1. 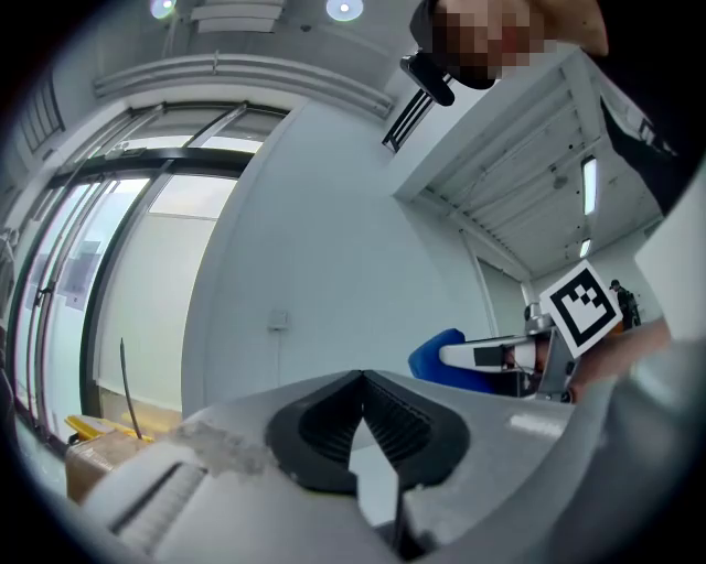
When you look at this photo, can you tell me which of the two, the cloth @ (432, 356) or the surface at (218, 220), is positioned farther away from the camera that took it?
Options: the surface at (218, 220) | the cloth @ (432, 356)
the surface at (218, 220)

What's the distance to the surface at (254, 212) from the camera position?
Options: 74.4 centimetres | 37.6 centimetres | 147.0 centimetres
74.4 centimetres

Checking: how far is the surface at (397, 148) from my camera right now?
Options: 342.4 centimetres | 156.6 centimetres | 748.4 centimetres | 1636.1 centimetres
156.6 centimetres

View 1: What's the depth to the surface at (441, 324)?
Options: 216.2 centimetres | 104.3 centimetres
104.3 centimetres

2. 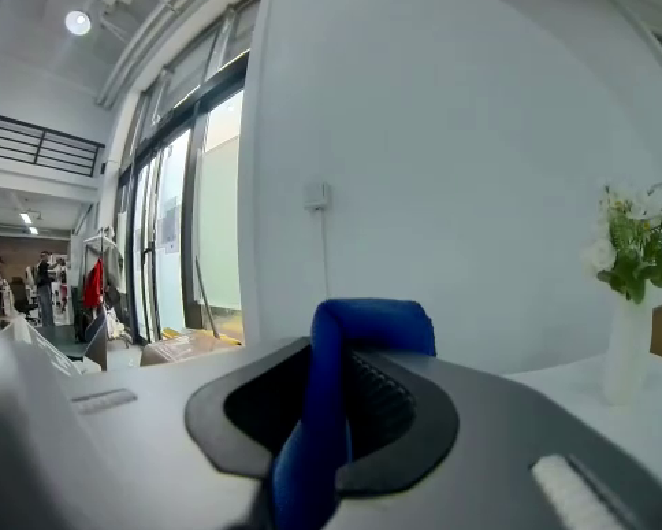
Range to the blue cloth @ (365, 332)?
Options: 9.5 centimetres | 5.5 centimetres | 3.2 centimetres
9.5 centimetres

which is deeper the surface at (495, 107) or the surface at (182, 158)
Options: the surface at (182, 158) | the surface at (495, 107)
the surface at (182, 158)

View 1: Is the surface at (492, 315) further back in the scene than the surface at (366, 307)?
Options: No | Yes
Yes

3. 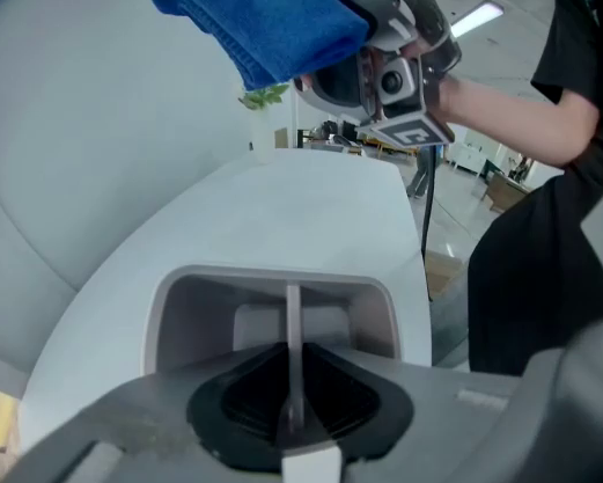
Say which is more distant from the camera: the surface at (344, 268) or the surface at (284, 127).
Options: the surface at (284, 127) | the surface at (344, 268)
the surface at (284, 127)

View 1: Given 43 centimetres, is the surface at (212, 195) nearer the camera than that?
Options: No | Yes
No

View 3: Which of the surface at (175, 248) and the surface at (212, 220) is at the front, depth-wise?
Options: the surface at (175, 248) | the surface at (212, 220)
the surface at (175, 248)

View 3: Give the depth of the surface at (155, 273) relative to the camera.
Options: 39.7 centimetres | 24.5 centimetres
24.5 centimetres

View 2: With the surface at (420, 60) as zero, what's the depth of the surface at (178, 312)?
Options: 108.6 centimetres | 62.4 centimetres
108.6 centimetres

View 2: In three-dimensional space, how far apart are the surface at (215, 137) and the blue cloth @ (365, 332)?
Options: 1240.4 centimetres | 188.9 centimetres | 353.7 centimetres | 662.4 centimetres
188.9 centimetres

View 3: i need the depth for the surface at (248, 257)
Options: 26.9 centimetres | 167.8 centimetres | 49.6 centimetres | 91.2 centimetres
26.9 centimetres

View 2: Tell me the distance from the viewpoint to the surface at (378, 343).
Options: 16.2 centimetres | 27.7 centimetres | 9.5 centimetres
9.5 centimetres

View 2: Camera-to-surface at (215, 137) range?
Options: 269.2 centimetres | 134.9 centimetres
134.9 centimetres

